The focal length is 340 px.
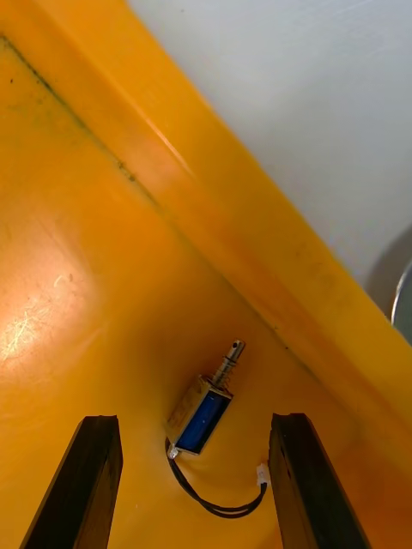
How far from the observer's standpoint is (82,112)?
12.9 centimetres

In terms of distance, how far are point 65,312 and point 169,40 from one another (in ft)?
0.41

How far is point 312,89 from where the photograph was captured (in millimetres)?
155

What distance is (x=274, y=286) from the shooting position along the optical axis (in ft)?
0.32

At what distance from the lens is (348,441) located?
0.17m

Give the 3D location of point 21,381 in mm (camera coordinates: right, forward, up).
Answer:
(-75, 143, -49)

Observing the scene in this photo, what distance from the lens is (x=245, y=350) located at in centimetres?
15.8

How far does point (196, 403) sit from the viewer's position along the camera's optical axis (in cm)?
14.2

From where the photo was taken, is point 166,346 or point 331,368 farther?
point 166,346

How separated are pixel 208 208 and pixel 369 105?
122 millimetres

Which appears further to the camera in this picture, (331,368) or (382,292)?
(382,292)

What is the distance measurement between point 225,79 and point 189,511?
202 mm

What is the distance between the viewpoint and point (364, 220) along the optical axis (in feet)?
0.54

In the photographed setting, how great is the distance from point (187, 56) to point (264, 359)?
0.463 feet

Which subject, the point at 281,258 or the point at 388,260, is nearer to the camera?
the point at 281,258

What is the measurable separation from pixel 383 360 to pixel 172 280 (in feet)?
0.29

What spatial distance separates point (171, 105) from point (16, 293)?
10.5 centimetres

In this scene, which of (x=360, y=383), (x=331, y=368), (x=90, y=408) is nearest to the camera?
(x=360, y=383)

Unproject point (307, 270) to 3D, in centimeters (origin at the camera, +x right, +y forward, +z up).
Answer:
(2.9, 8.8, -0.1)

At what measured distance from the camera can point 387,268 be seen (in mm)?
167

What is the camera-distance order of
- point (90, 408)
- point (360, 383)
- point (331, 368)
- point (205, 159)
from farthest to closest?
point (90, 408) → point (331, 368) → point (360, 383) → point (205, 159)

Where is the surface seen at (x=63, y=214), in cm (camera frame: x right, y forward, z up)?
(-5.6, 14.1, 2.1)

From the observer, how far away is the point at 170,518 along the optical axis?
15.9cm
